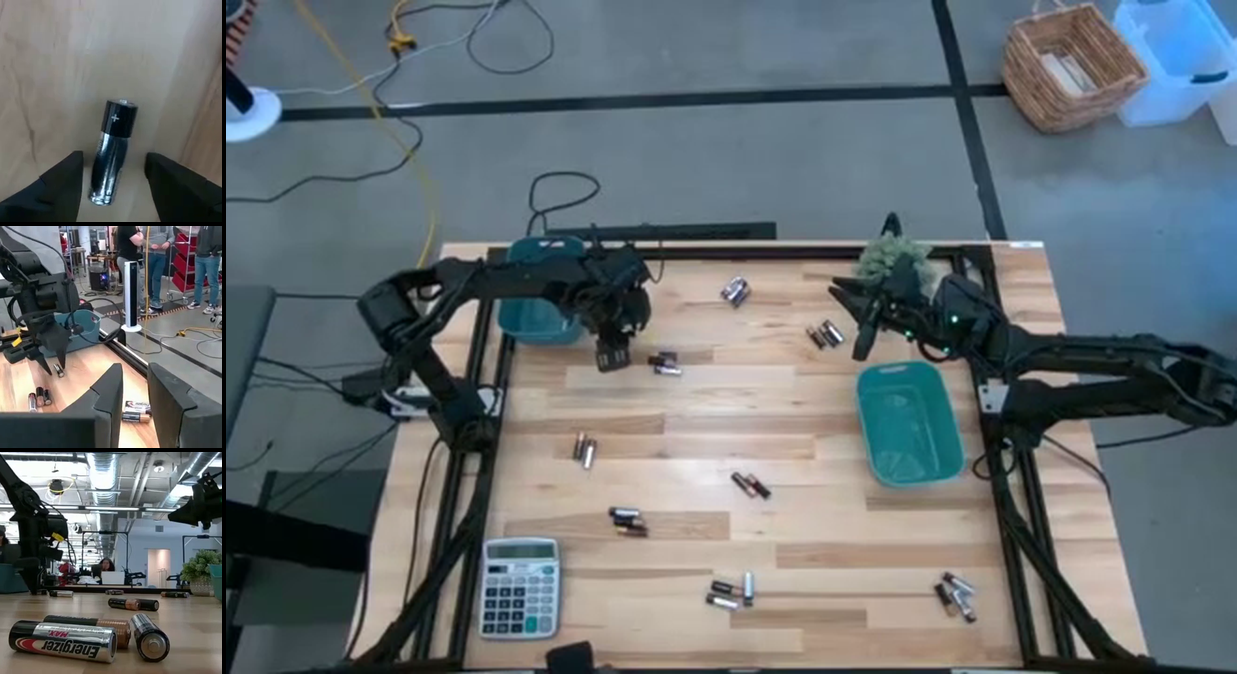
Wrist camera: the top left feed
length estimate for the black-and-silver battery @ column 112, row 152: 5.1 cm
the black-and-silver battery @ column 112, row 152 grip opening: 1.3 cm
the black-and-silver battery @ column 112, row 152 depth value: 9.8 cm
